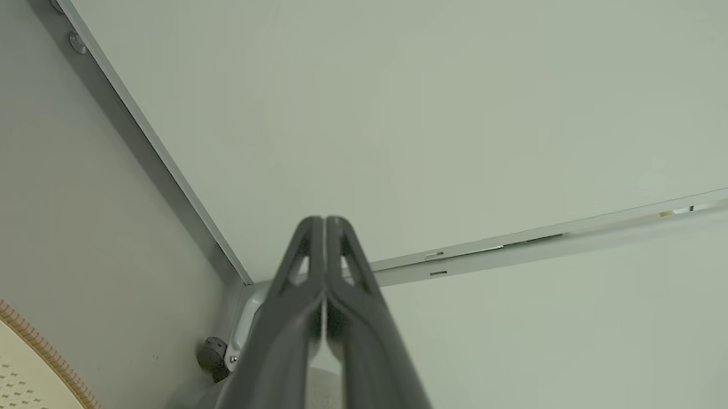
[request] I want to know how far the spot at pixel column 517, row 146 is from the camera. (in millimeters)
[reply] Approx. 753 millimeters
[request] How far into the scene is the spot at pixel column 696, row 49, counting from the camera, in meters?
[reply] Approx. 0.652 meters
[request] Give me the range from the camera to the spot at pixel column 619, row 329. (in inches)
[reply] Approx. 40.7 inches
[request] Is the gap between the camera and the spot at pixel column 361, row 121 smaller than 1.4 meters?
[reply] Yes
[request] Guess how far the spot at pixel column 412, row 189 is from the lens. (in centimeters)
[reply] Approx. 80.5 centimeters
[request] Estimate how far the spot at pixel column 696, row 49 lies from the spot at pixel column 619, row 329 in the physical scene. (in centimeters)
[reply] Approx. 64.1 centimeters
